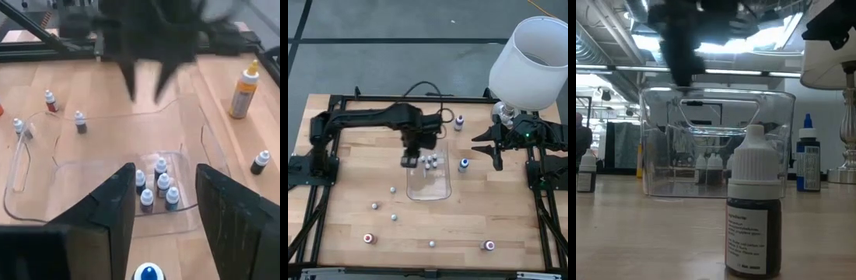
By how much, and which way, is the taller orange bottle at x=245, y=89 off to the side of the gripper in m? Answer in JSON. Positive means right.
Answer:
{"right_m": 0.180}
Report the depth value at the taller orange bottle at x=245, y=89. Report lengths in m. Answer in JSON.
Answer:
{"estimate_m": 0.460}
